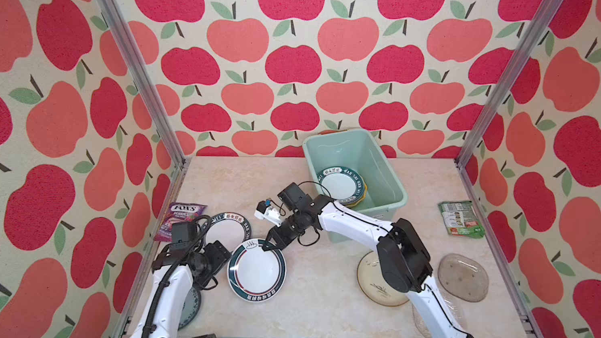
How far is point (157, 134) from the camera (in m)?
1.117
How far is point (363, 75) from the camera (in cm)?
100.6
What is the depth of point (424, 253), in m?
0.616
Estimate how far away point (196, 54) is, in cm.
93.6
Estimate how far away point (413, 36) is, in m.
0.904
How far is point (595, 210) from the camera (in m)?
0.683
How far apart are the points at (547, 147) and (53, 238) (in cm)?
126.4
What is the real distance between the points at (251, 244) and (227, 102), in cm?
52.1
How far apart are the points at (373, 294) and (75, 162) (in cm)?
85.4
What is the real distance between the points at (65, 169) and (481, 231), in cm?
121.8
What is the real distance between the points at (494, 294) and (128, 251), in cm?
112.5
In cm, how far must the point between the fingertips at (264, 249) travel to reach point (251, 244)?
4.1
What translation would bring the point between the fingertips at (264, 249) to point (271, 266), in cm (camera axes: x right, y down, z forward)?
2.6, 4.5, -2.3
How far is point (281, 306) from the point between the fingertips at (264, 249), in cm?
17.2
